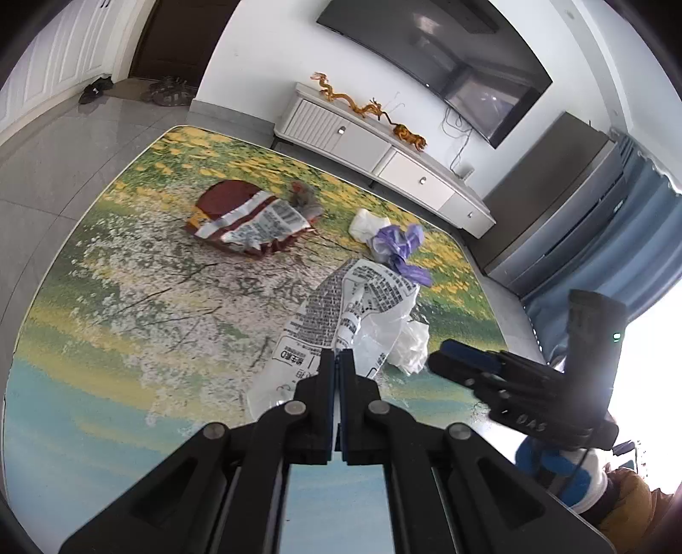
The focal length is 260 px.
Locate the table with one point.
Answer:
(107, 341)

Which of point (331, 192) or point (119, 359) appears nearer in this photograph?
point (119, 359)

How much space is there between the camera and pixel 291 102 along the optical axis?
1.109 meters

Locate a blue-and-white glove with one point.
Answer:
(554, 469)

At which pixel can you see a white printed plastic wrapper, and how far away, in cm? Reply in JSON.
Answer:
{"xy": [341, 311], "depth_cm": 11.9}

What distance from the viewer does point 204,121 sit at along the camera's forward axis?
46.47 inches

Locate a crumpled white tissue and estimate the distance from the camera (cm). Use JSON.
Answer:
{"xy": [411, 345], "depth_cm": 20.8}

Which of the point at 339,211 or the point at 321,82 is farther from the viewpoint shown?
the point at 321,82

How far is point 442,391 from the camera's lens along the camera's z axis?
0.792 ft

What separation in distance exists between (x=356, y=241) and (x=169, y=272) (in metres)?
0.220

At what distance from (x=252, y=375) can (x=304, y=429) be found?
0.100m

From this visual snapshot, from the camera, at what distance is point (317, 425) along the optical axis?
2.94 inches

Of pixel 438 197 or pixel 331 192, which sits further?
pixel 438 197

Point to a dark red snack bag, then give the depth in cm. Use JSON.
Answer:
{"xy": [243, 222], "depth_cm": 21.6}

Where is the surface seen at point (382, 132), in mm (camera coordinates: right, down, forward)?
(257, -878, 1284)

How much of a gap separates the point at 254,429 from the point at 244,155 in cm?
35.4

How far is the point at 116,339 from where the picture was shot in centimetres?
11.9

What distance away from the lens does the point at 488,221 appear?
1864 millimetres

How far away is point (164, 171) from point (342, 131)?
4.158ft

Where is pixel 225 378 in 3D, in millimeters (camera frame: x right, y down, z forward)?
(-72, 58, 149)

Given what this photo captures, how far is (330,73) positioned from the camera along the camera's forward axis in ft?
3.786

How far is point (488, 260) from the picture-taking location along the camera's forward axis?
6.318ft

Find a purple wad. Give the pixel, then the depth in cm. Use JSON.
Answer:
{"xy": [403, 249], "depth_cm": 30.3}
